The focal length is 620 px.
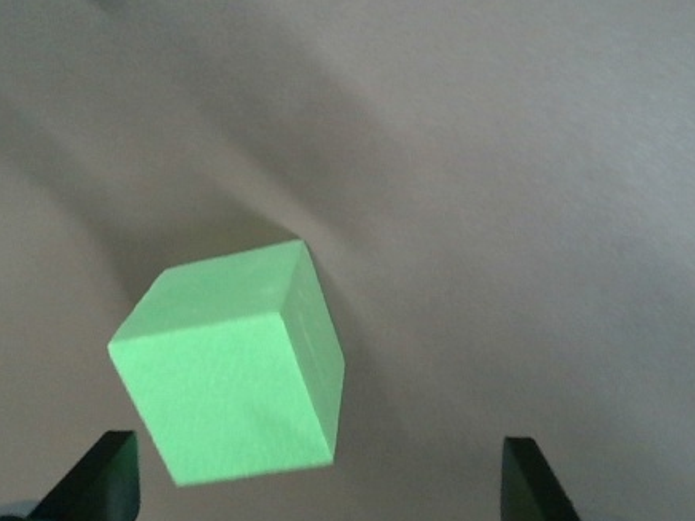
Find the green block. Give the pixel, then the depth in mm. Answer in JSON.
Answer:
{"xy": [233, 362], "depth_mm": 190}

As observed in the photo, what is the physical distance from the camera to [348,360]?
259 millimetres

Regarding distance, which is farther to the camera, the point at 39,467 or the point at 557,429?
the point at 39,467

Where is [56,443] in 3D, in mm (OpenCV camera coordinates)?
(-134, 84, 290)

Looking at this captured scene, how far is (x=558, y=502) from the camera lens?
12.0 centimetres

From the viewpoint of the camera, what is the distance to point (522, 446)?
143 millimetres

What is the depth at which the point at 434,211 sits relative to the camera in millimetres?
230

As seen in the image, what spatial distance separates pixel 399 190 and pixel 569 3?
8.5cm

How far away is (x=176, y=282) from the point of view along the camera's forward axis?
0.23m

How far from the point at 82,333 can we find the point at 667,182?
23.9 centimetres

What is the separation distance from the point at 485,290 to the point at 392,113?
0.257ft

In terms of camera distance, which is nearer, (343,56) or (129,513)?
(129,513)

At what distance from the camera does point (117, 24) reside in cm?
21.1

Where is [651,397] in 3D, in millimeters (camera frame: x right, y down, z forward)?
(127, 57, 256)

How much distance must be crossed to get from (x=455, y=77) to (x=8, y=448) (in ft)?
0.85

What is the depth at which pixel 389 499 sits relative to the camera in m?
0.29

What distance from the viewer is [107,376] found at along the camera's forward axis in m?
0.27

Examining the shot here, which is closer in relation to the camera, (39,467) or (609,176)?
(609,176)
